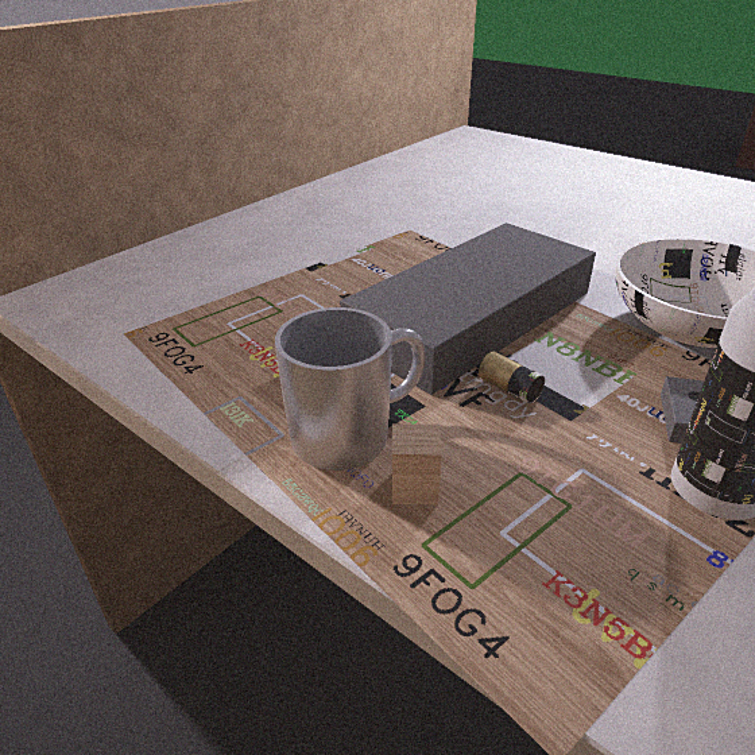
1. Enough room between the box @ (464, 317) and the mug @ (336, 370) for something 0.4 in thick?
yes
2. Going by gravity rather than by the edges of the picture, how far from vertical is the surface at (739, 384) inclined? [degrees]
0 deg
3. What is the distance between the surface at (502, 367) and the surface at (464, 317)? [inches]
2.2 in
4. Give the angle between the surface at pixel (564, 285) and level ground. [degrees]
90 deg
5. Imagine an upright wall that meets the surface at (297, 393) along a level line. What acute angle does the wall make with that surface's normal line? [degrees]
89 deg
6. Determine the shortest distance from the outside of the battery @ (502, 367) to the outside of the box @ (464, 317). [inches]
0.6 in
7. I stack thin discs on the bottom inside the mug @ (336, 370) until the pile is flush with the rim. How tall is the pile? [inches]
3.4 in
